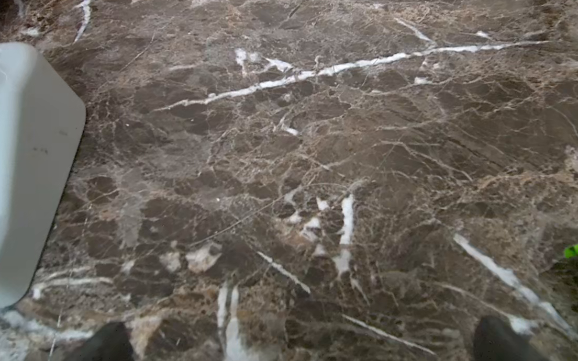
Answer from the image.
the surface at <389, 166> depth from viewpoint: 19.5 cm
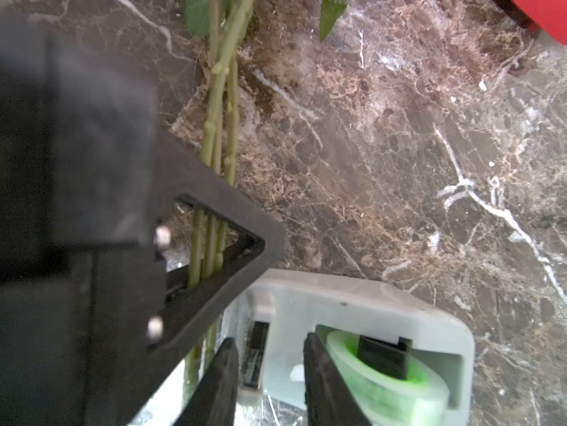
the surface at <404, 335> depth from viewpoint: 10.9 cm
